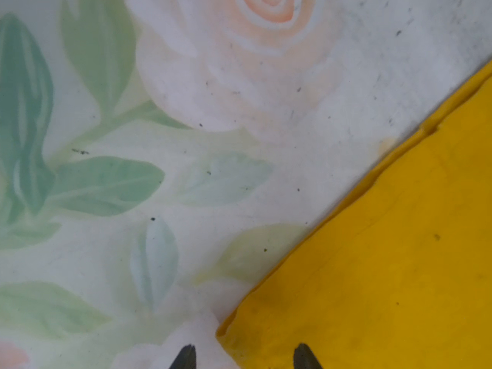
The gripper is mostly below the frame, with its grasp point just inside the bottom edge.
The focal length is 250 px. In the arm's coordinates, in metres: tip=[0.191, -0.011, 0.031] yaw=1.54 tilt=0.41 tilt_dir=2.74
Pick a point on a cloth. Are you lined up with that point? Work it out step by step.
Cloth: at (445, 295)
Going straight down, the gripper lands at: (236, 333)
Offset right in the image ~ 0.107 m
Offset up in the image ~ 0.010 m
Image right, in the arm's axes = (cos(yaw), sin(yaw)) = (cos(1.54), sin(1.54)) = (0.031, 1.000)
Image up, in the arm's axes = (-sin(yaw), cos(yaw)) = (-1.000, 0.031)
Move = offset right * image right + offset up * image up = 0.107 * (0.031, 1.000) + 0.010 * (-1.000, 0.031) = (-0.007, 0.107) m
Target = tip + move = (0.191, -0.011) + (-0.007, 0.107) = (0.184, 0.096) m
Distance to move = sqrt((-0.007)**2 + 0.107**2) = 0.107 m
Lined up (within 0.02 m)? 0.107 >= 0.02, so no
